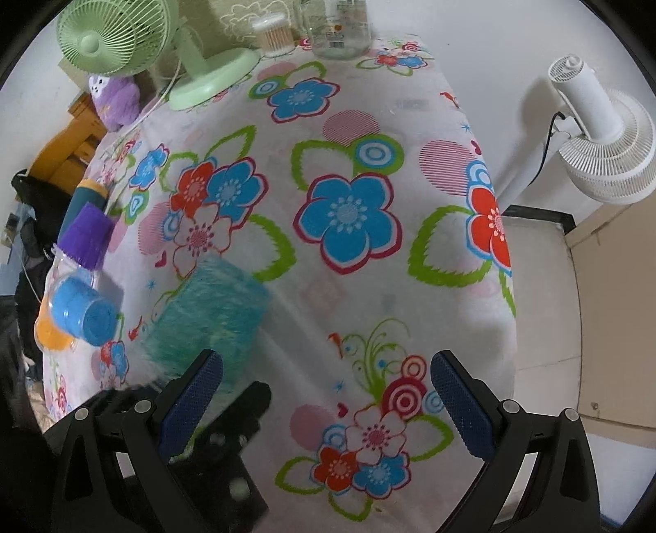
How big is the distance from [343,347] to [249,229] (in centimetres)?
12.0

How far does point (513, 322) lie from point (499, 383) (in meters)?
0.05

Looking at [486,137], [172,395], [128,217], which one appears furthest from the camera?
[486,137]

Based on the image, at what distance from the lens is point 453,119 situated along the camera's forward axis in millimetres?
198

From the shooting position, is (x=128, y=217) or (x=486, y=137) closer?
(x=128, y=217)

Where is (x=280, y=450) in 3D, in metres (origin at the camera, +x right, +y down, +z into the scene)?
(-0.033, 0.124, 0.152)

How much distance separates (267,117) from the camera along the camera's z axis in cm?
23.7

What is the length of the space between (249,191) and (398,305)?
160 mm

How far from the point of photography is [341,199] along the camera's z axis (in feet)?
0.63

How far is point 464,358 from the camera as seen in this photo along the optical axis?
5.80 inches

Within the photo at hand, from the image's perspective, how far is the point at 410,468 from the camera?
0.13 m

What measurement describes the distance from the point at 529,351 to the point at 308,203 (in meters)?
1.05

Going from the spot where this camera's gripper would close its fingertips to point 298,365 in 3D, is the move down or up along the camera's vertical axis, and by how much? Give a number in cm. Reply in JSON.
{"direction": "down", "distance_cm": 2.2}

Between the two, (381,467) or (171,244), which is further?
(171,244)

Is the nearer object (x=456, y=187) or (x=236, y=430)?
(x=236, y=430)

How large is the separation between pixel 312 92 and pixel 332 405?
319 millimetres

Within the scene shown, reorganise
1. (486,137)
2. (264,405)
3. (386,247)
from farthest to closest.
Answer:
(486,137) > (386,247) > (264,405)

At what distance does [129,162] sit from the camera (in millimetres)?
283

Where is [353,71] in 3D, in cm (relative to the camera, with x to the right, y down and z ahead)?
(3.5, -26.9, 24.1)

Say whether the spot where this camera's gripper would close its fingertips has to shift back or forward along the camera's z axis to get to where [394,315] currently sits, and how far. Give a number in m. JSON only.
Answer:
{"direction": "forward", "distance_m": 0.034}

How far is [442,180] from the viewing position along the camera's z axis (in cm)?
18.3

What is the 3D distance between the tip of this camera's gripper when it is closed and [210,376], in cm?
6.1

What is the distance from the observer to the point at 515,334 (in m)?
0.14

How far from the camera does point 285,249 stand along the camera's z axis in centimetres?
18.9

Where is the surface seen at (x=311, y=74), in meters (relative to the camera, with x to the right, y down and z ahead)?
(-0.019, -0.274, 0.252)

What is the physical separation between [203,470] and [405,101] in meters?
0.33

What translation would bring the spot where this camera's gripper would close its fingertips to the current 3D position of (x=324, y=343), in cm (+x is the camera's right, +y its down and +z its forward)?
(-0.2, 0.6, 3.8)
